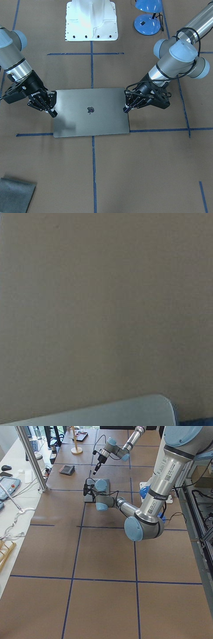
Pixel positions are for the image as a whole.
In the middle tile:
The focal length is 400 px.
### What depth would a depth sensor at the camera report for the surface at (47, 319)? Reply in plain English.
Seen from the camera, the surface at (47, 319) lies at a depth of 30.8 cm.

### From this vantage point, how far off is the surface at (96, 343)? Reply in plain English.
Measured from the camera, the surface at (96, 343) is 27.7 cm away.

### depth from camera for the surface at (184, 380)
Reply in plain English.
Looking through the camera, the surface at (184, 380) is about 23.9 cm away.

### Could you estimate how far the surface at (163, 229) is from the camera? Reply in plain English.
In this image, the depth of the surface at (163, 229) is roughly 29.3 cm.

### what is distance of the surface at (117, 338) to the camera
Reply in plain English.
Measured from the camera, the surface at (117, 338) is 27.1 cm away.

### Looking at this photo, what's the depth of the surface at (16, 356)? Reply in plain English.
From where the picture was taken, the surface at (16, 356) is about 30.7 cm away.

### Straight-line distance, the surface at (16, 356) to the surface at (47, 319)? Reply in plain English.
Measured in 3D, the distance from the surface at (16, 356) to the surface at (47, 319) is 3.8 cm.

